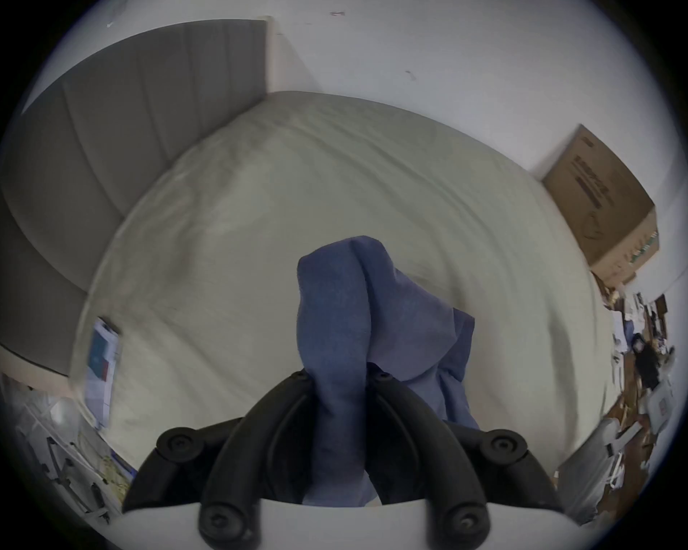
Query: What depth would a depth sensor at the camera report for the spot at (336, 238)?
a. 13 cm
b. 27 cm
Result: b. 27 cm
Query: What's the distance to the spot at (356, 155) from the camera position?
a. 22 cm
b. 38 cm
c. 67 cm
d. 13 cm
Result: b. 38 cm
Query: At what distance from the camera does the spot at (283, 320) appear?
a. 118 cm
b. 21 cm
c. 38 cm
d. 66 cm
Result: b. 21 cm
